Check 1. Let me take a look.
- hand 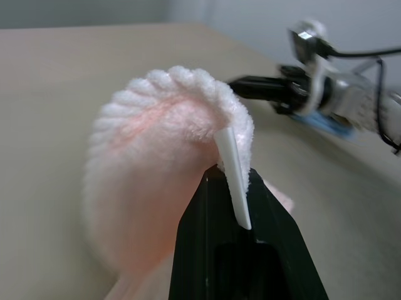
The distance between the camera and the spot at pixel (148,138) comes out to 11 centimetres.
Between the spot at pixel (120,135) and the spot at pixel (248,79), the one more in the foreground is the spot at pixel (120,135).
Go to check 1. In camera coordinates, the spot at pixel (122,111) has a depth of 11 centimetres.
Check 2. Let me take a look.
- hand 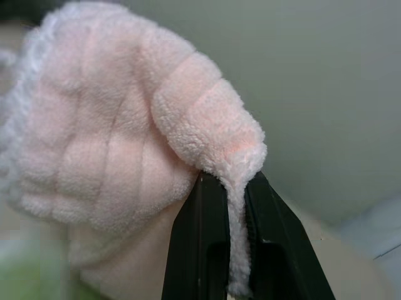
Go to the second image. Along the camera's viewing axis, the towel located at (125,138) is 9 centimetres out.
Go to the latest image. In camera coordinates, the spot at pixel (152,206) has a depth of 9 centimetres.
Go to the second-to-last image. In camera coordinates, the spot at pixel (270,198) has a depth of 7 centimetres.
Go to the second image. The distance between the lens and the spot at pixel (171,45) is 8 centimetres.
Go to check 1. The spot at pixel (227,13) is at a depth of 89 centimetres.
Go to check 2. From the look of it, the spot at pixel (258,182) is 8 centimetres from the camera.
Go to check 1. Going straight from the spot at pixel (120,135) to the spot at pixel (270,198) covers 7 centimetres.
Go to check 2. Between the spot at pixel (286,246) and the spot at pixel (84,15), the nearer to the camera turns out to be the spot at pixel (286,246).
